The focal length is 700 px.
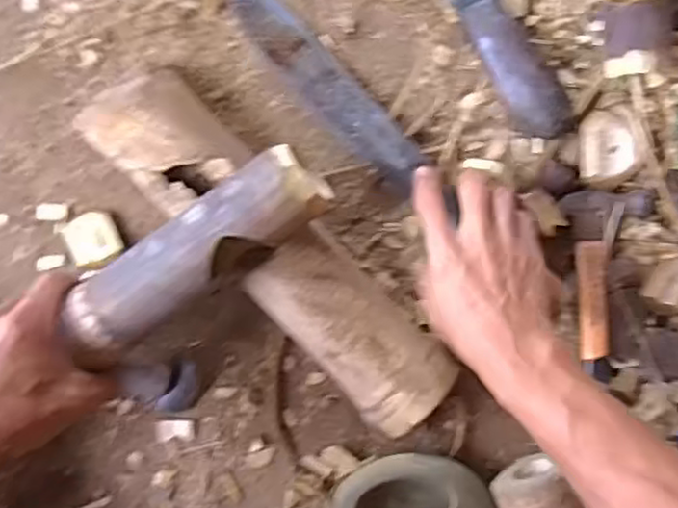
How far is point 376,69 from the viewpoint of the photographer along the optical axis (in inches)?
21.29

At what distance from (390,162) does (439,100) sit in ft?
0.211

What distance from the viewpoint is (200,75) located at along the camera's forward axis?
54.8cm

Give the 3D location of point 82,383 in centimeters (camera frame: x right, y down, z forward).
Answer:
(-15.7, 8.1, 49.0)

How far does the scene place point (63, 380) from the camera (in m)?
0.480

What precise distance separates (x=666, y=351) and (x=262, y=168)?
0.337 m

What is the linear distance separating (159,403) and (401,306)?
19.2cm

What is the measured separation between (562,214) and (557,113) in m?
0.081

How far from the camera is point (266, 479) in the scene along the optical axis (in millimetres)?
563

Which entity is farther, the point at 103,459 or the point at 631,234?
the point at 103,459

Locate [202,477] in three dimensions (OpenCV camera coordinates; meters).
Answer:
(-0.098, 0.169, 0.569)

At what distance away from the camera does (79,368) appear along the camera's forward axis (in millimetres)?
493

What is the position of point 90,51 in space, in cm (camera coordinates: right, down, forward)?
(-17.6, -15.0, 55.3)

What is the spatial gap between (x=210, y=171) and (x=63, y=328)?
0.450ft

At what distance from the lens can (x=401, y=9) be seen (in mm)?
536

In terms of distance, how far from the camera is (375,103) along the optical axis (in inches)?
21.31

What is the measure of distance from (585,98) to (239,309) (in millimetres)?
310

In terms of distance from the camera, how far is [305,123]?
55.0 centimetres

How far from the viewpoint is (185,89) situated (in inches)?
20.69
